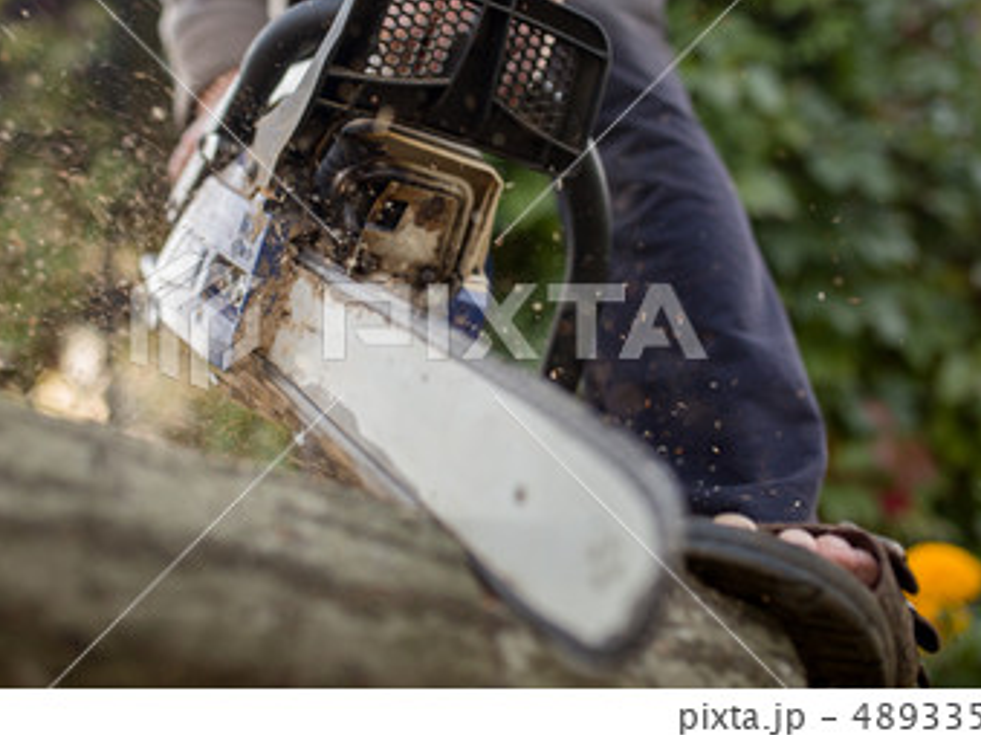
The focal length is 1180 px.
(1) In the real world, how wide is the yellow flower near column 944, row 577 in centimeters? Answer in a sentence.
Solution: The physical width of the yellow flower near column 944, row 577 comes out to 6.0 centimeters.
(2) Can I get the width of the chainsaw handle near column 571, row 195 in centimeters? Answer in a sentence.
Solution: The chainsaw handle near column 571, row 195 measures 25.9 centimeters across.
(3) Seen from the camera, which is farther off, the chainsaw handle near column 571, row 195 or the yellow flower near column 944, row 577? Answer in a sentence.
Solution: Between the chainsaw handle near column 571, row 195 and the yellow flower near column 944, row 577, the greater distance from the camera belongs to the yellow flower.
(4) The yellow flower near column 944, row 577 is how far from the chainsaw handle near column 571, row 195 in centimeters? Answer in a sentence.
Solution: The distance of the chainsaw handle near column 571, row 195 from the yellow flower near column 944, row 577 is about 46.0 centimeters.
